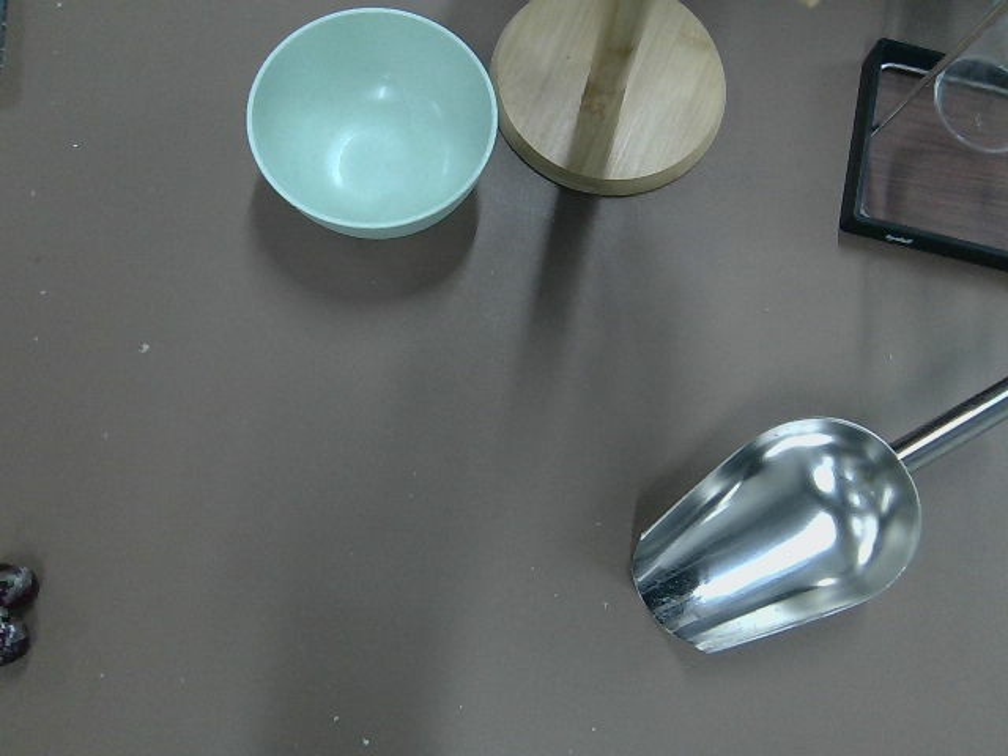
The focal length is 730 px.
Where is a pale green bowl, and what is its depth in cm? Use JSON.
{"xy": [372, 114], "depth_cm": 44.1}
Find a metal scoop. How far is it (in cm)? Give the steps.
Location: (804, 526)
Edge pixels: (801, 420), (861, 601)
Size in the image = √((861 − 801)² + (601 − 420)²) = 191 px
Actual size ≈ 9.6 cm
Depth = focal length × actual size / size in the image = 730 × 9.6 / 191 = 36.7 cm
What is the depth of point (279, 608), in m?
0.386
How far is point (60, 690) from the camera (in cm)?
37.2
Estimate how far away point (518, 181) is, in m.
0.451
